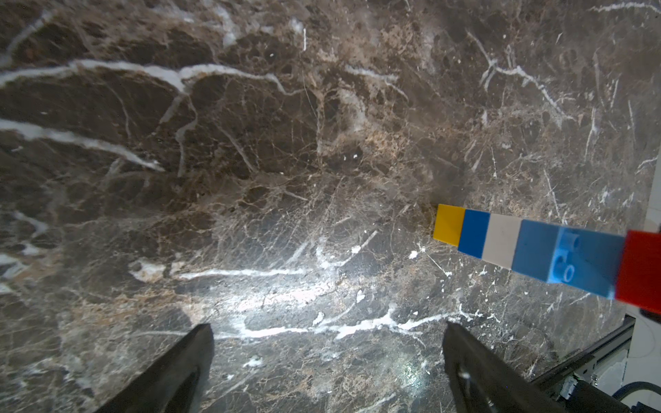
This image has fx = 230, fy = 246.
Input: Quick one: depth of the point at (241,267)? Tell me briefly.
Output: About 6.0 in.
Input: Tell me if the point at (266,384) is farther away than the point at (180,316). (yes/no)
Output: yes
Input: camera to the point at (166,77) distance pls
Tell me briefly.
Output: Its depth is about 4.9 in.
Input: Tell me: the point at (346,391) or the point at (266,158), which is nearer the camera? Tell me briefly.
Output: The point at (266,158) is closest.
